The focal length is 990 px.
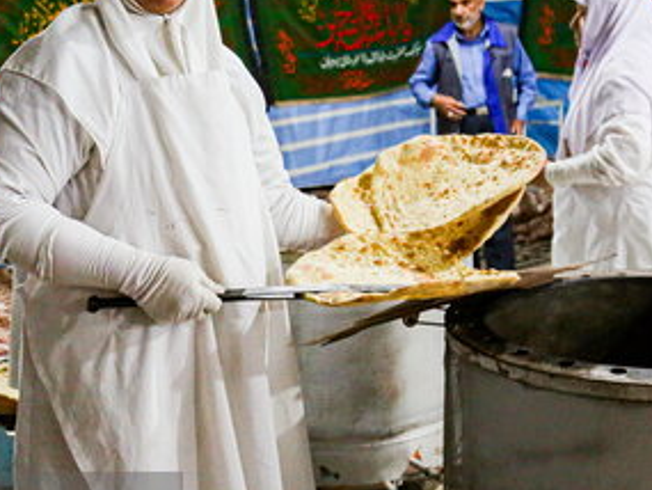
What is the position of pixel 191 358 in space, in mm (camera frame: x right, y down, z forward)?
(-271, 229, 2027)

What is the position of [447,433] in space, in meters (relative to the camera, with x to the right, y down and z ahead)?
(0.26, 0.41, 2.13)

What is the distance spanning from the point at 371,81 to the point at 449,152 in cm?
659

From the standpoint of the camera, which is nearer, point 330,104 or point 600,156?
point 600,156

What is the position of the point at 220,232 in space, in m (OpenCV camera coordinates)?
(-0.21, -0.03, 2.03)

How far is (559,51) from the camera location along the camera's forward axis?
8.88 m

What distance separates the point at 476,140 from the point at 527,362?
1.01m

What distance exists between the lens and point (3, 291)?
23.0 ft

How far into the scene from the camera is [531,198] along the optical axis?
780 centimetres

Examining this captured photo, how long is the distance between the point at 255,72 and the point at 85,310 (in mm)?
6784

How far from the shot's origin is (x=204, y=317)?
2010 mm

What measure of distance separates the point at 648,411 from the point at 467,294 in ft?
1.51

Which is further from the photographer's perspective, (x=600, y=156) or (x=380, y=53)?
(x=380, y=53)

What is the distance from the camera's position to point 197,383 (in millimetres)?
2045

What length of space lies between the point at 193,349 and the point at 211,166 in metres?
0.37

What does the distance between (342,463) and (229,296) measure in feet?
4.66

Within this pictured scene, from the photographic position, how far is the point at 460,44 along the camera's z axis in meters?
6.83

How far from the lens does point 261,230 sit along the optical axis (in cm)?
217

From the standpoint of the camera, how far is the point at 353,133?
9.09m

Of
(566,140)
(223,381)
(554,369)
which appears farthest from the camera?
(566,140)

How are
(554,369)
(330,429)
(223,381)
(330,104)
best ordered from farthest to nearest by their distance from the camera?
1. (330,104)
2. (330,429)
3. (223,381)
4. (554,369)

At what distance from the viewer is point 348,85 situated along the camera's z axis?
8928 millimetres

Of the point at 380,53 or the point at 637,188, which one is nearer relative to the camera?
the point at 637,188
